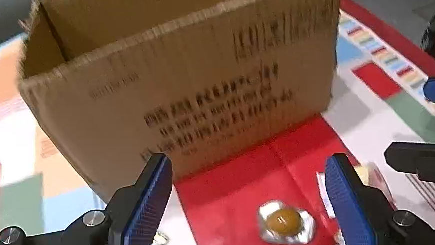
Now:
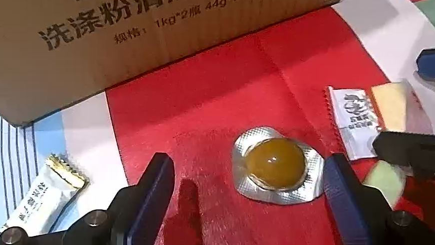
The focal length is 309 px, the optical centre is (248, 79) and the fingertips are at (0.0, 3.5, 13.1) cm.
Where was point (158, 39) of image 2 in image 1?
[208, 152]
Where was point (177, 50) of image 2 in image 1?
[219, 157]
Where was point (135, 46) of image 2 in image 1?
[194, 157]
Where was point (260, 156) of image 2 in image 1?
[274, 217]
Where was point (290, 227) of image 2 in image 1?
out of view
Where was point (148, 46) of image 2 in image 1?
[202, 157]
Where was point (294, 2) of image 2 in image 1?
[293, 118]
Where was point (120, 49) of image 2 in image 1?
[185, 159]
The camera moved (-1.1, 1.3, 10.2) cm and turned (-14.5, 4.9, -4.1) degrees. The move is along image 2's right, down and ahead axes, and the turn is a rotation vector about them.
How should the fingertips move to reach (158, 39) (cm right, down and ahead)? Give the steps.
Match in image 1: (208, 152)
Lens distortion: too large to triangulate
Depth: about 15.1 cm
Right of the camera: about -4.6 cm
Down from the camera: about -2.0 cm
From the fingertips = (right, down, depth) - fingertips = (-4.6, -2.0, 15.1) - (0.0, 3.5, 13.1) = (-4.6, -5.5, 2.0) cm
Would closing now pinch that exact spot? no
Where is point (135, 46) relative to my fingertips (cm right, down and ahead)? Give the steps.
Match in image 1: (194, 157)
Lens distortion: too large to triangulate
Depth: about 14.7 cm
Right of the camera: about -5.7 cm
Down from the camera: about -1.7 cm
From the fingertips = (right, down, depth) - fingertips = (-5.7, -1.7, 14.7) - (0.0, 3.5, 13.1) = (-5.7, -5.2, 1.6) cm
Would closing now pinch that exact spot? no
